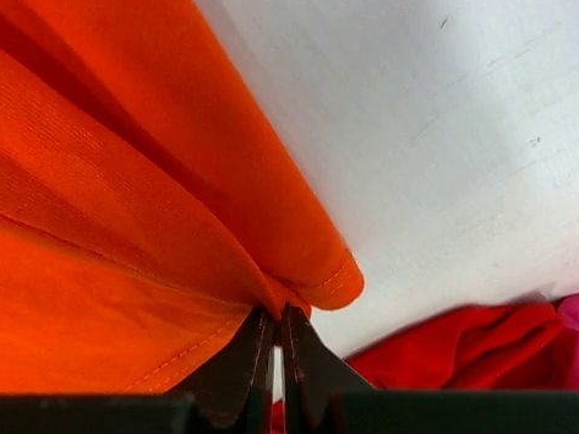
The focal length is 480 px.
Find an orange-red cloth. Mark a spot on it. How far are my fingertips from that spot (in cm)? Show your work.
Where the fingertips would meet: at (276, 314), depth ≈ 14.9 cm
Orange-red cloth: at (474, 347), depth ≈ 21.2 cm
Ahead = object depth - fingertip depth = 21.2 - 14.9 = 6.3 cm
Right of the fingertips ≈ 8.8 cm
Down from the fingertips ≈ 2.4 cm
Straight-line distance = √(ahead² + right² + down²) = √(6.3² + 8.8² + 2.4²) = 11.1 cm
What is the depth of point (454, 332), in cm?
20.4
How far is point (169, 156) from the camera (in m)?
0.113
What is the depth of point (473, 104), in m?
0.121
